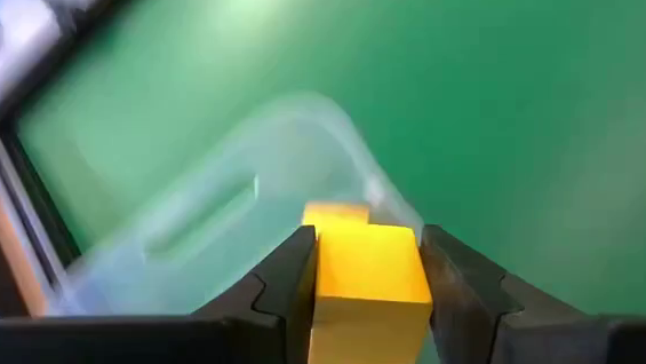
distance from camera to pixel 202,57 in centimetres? ~28.1 centimeters.
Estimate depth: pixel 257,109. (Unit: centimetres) ~24.8 centimeters.
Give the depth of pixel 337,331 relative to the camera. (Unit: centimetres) ~8.8 centimeters.
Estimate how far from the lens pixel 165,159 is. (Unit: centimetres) ~26.6 centimeters.
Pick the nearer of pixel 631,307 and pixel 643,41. Pixel 631,307.
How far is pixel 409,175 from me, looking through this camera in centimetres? ~19.8 centimeters.
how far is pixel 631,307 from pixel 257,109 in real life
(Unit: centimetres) ~22.3 centimeters.
